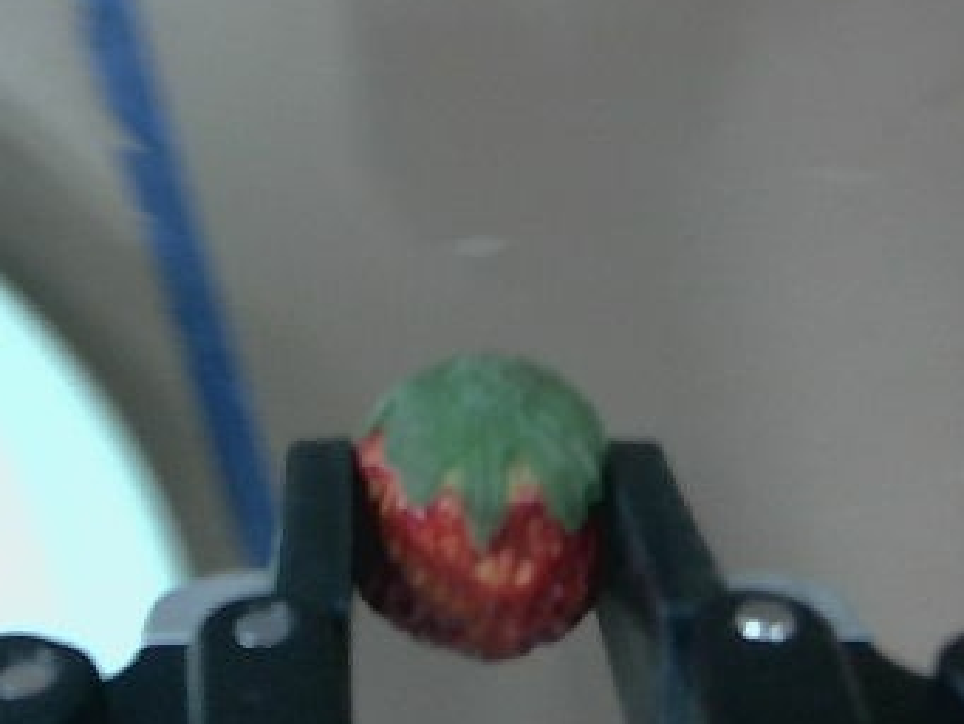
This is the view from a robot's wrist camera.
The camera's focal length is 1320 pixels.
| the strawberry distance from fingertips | 1.8 cm |
